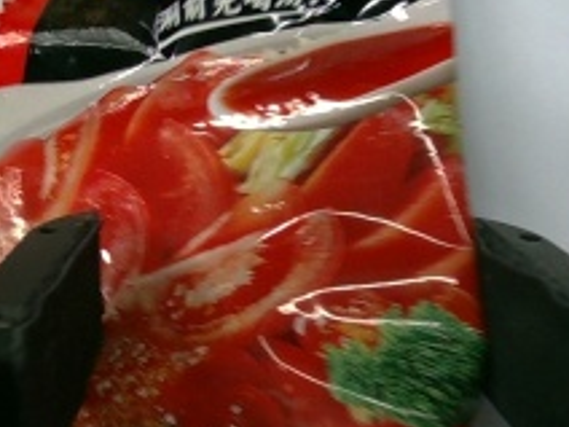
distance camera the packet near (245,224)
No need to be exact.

approx. 86 millimeters

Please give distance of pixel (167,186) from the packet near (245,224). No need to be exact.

approx. 22 millimeters

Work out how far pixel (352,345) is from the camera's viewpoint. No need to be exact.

approx. 80 millimeters

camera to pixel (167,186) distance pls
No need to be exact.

approx. 102 millimeters

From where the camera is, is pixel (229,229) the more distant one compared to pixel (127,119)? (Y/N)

N

